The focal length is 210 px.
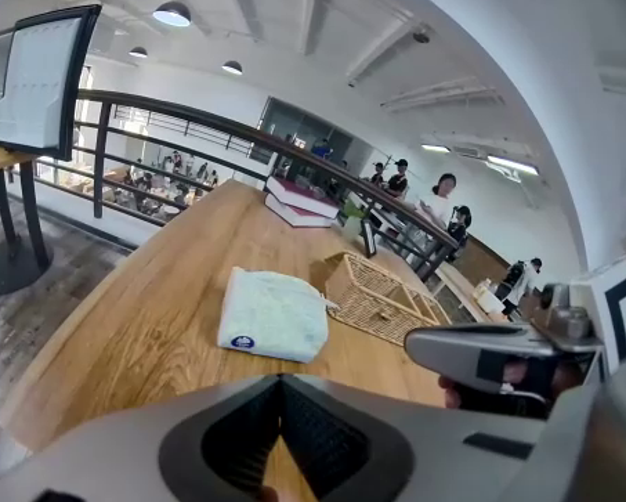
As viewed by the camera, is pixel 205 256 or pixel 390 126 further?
pixel 390 126

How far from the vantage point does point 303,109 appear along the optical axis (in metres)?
5.188

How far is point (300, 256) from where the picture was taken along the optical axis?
1.814 ft

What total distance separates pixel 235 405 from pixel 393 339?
43.8 cm

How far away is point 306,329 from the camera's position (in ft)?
0.815

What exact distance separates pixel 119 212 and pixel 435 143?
270.63 inches

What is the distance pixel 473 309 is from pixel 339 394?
69.38 inches

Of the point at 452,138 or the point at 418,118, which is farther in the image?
the point at 418,118

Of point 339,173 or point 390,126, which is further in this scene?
point 390,126

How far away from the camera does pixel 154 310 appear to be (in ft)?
0.705

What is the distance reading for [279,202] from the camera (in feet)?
2.386

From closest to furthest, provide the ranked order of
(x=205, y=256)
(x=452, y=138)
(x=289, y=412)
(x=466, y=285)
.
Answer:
(x=289, y=412)
(x=205, y=256)
(x=466, y=285)
(x=452, y=138)

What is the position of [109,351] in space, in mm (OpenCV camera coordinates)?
(-215, 105, 143)

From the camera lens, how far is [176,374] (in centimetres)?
17.1

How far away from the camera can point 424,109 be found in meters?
4.620

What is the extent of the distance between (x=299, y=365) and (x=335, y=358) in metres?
0.072

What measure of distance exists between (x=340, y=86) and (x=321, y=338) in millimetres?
6510

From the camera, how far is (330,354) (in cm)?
31.6

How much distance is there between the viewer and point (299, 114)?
206.08 inches

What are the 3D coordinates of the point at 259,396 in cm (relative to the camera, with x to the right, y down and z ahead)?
(-2.2, 6.3, 7.5)

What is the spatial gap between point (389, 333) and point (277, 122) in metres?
6.187

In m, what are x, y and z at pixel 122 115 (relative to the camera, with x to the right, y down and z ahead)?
(-4.524, -3.588, 3.450)

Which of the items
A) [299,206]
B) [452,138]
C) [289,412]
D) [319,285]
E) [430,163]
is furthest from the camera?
[430,163]
